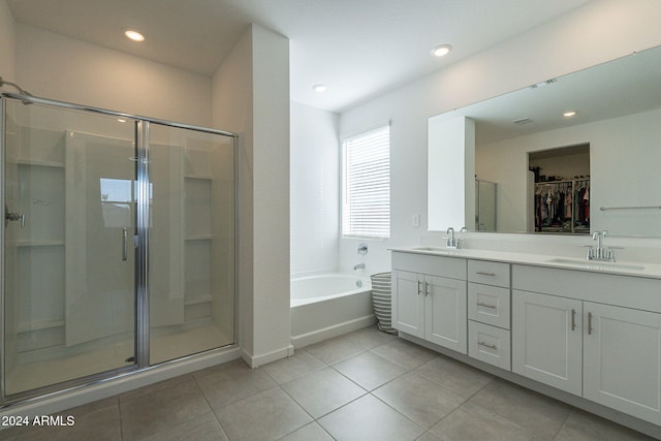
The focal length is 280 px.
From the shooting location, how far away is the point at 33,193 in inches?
77.0

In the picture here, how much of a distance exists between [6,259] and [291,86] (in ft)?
8.85

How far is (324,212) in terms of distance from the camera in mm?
3863

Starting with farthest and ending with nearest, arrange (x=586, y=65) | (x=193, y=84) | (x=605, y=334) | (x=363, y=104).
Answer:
1. (x=363, y=104)
2. (x=193, y=84)
3. (x=586, y=65)
4. (x=605, y=334)

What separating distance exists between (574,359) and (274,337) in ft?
6.46

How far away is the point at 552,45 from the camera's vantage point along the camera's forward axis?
208 centimetres

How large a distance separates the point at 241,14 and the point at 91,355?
275 centimetres

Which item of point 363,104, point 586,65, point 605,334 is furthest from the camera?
point 363,104

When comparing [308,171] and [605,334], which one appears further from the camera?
[308,171]

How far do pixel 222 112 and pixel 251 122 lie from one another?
2.41 ft

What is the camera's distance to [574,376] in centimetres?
161

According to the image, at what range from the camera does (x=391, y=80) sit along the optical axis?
297 cm

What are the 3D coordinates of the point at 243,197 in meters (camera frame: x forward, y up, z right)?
(2.38, 0.19, -0.73)

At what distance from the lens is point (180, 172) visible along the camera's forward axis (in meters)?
2.52

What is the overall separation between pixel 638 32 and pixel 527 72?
1.94 feet

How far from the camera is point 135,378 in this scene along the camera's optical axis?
1.93 meters

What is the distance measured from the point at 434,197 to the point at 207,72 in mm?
2671

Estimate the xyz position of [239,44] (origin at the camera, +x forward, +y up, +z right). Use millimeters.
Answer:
(2389, 1480, -770)

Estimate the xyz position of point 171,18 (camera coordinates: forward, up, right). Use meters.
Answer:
(2.08, 1.49, -1.16)

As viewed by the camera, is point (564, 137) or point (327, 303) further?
point (327, 303)

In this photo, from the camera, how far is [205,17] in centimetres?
207

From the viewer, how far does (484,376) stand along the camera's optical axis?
203cm

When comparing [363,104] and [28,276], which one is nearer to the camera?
[28,276]
